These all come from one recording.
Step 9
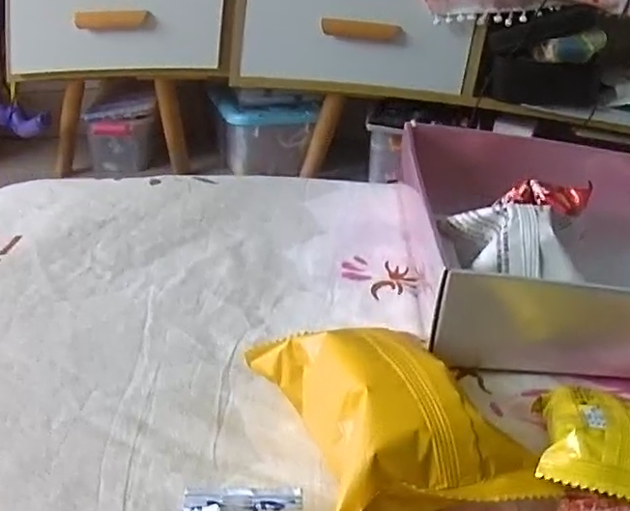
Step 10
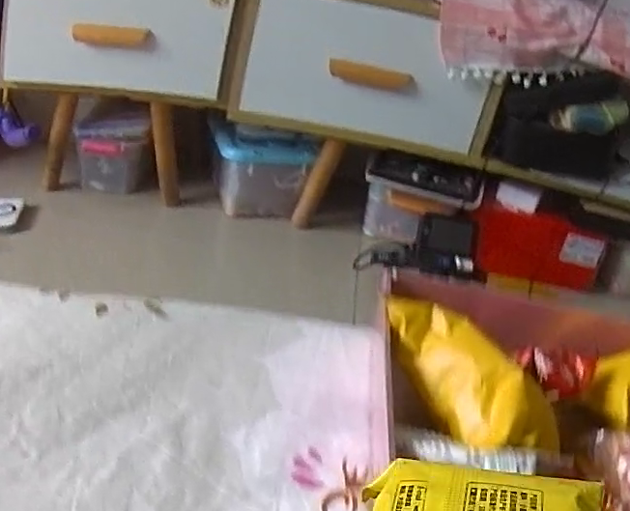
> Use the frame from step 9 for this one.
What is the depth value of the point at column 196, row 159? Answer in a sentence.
From the lens, the point at column 196, row 159 is about 130.5 centimetres away.
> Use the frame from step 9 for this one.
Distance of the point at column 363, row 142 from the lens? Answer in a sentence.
The depth of the point at column 363, row 142 is 130.9 centimetres.
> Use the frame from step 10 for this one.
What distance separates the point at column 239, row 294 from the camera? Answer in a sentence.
From where the picture was taken, the point at column 239, row 294 is about 103.7 centimetres away.
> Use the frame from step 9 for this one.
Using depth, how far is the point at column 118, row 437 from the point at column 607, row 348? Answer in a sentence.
The real-world distance between the point at column 118, row 437 and the point at column 607, row 348 is approximately 20.6 centimetres.
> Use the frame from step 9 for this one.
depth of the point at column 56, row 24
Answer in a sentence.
The point at column 56, row 24 has a depth from the camera of 110.3 centimetres.
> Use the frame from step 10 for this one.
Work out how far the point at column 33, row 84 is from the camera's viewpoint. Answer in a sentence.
The distance between the lens and the point at column 33, row 84 is 108.2 centimetres.
